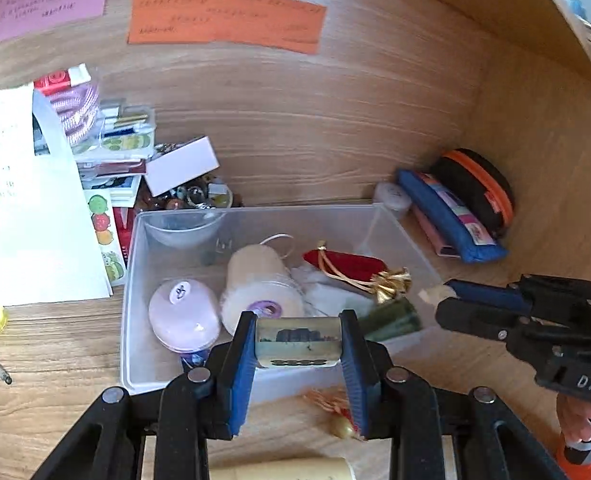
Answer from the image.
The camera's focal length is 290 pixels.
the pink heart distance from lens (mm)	Not in view.
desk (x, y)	61,357
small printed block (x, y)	298,343
